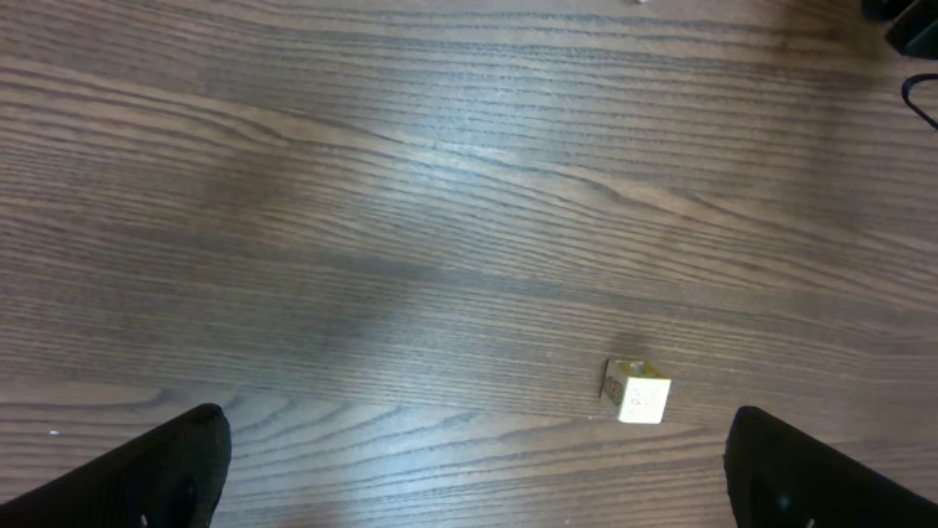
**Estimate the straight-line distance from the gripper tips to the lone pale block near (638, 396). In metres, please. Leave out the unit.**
0.231

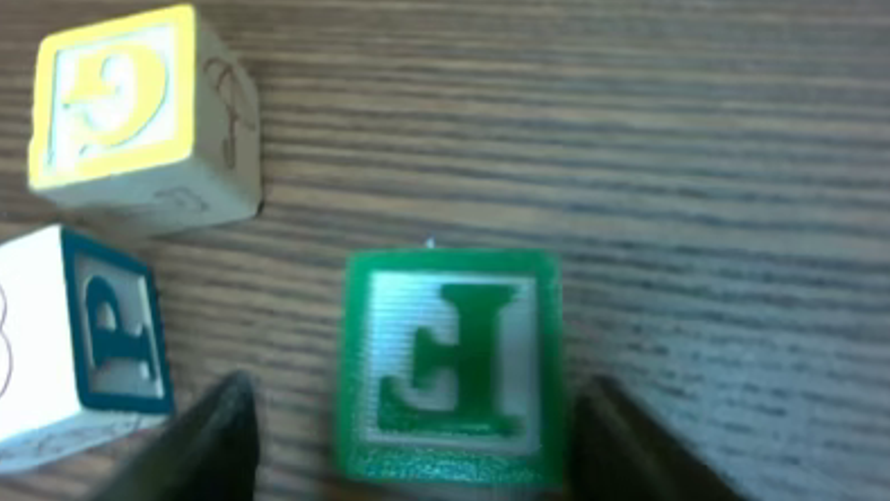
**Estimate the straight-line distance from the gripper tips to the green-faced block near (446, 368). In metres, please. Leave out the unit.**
0.008

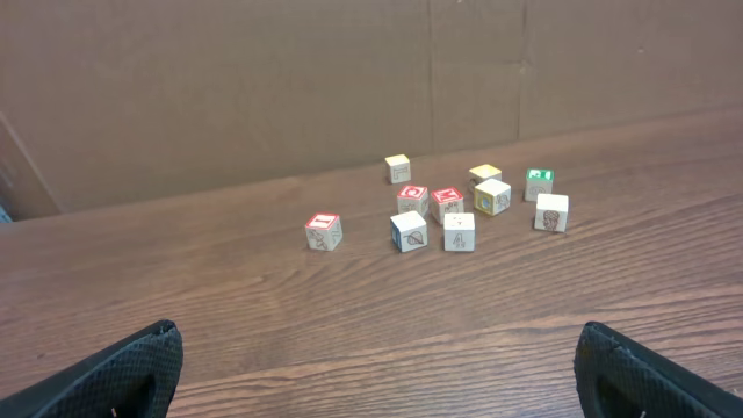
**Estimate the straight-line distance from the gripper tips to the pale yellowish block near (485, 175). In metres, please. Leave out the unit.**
0.409

